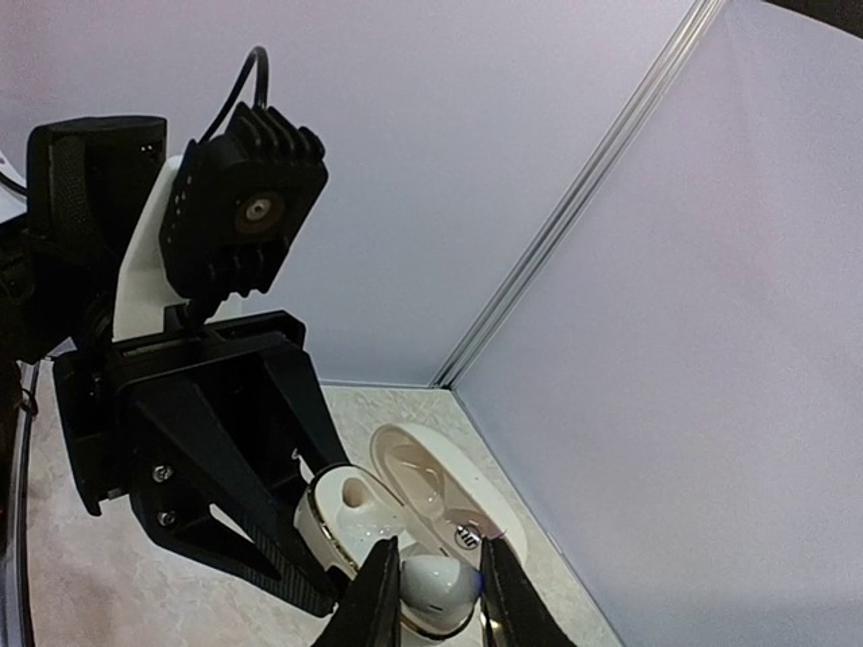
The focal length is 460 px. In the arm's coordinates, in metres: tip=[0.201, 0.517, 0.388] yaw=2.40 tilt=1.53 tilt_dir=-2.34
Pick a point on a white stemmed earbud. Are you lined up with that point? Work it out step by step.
White stemmed earbud: pixel (438, 587)
Spot straight below the gripper: (438, 558)
Offset right in the image ≈ 0.001 m
Offset up in the image ≈ -0.007 m
Image right, in the arm's axes = (cos(yaw), sin(yaw)) = (cos(2.40), sin(2.40)) = (-0.737, 0.675)
Image up, in the arm's axes = (-sin(yaw), cos(yaw)) = (-0.675, -0.737)
Move = offset right × image right + offset up × image up = 0.001 × (-0.737, 0.675) + (-0.007) × (-0.675, -0.737) = (0.004, 0.006) m
Target = tip + move = (0.201, 0.517) + (0.004, 0.006) = (0.205, 0.523) m
Distance to move = √(0.004² + 0.006²) = 0.007 m
Lined up (within 0.02 m)? 0.007 < 0.02, so yes
